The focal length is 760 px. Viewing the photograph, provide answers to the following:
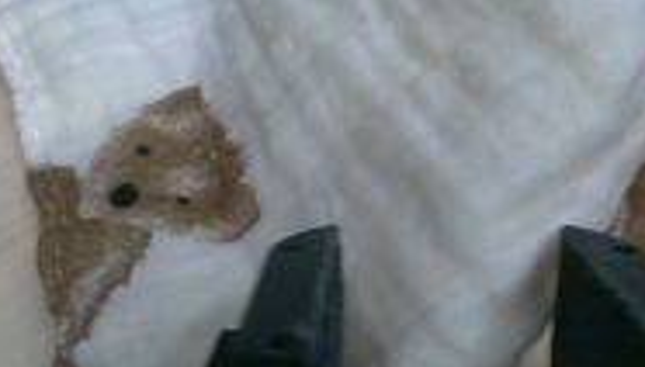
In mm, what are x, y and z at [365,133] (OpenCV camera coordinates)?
(6, -7, 103)

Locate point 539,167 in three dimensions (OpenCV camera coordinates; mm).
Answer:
(26, -2, 90)

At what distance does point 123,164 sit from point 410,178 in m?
0.053

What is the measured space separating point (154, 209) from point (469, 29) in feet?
0.180

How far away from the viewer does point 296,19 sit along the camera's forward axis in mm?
122

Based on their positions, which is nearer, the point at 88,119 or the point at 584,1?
the point at 584,1

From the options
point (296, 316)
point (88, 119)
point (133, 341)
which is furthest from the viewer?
point (88, 119)

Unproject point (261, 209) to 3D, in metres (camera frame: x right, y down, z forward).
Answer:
(-0.009, 0.004, 0.119)

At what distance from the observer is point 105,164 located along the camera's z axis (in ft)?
0.442

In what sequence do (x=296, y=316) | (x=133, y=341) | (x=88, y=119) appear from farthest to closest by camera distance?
(x=88, y=119)
(x=133, y=341)
(x=296, y=316)

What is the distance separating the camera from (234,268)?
4.42 inches

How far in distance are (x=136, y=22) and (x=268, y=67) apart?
0.042 metres

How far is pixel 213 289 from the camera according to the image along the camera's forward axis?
10.9cm

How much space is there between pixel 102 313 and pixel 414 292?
0.047 m

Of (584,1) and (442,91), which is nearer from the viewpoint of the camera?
(584,1)

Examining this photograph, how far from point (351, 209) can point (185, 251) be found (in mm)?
27

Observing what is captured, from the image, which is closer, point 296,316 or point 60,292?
point 296,316

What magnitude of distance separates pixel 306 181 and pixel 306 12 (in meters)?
0.028

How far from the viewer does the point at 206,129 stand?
131 millimetres

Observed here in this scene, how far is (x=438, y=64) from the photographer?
0.114 m

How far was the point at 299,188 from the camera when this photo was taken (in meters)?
0.113

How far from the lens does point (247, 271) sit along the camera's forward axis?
112 mm

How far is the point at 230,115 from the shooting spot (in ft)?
0.433
